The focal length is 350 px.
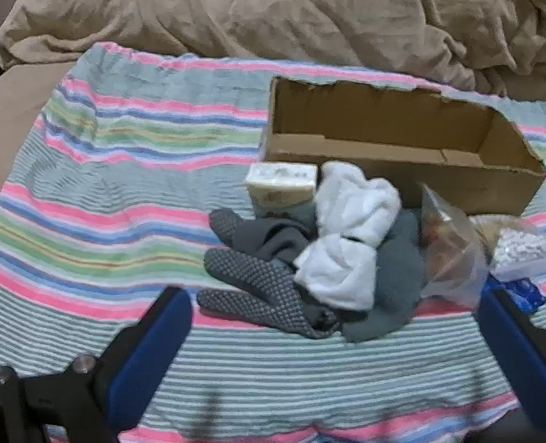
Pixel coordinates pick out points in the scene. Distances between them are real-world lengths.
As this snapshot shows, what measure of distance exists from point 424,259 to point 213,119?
0.274 metres

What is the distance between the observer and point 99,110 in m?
0.366

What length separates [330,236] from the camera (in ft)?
0.667

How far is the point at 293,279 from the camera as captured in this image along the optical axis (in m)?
0.219

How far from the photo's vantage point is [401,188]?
25.1 cm

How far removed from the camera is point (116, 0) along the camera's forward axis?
439 mm

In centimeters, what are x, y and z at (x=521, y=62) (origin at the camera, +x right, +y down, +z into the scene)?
(41.7, -27.2, 42.9)

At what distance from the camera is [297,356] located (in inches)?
8.19

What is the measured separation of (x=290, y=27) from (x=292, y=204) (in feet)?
1.116

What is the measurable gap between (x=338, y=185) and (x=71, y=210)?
23.7cm

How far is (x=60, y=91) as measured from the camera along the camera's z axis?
1.097 ft

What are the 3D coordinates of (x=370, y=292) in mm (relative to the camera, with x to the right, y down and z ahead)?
(59, 44, 202)

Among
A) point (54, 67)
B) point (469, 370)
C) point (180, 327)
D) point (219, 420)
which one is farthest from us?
point (54, 67)

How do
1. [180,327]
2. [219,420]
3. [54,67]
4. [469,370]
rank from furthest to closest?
1. [54,67]
2. [469,370]
3. [219,420]
4. [180,327]

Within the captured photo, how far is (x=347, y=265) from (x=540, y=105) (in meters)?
0.530

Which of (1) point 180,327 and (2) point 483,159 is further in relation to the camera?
(2) point 483,159

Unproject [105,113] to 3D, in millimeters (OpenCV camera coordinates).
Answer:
(-206, -123, 366)

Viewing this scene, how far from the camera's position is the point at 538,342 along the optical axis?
0.067m

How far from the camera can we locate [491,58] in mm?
428

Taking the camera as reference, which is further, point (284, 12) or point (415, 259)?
point (284, 12)

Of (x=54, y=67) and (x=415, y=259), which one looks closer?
(x=415, y=259)

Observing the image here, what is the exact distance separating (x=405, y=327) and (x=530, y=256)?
0.384 ft

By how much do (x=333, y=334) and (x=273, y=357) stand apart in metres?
0.042
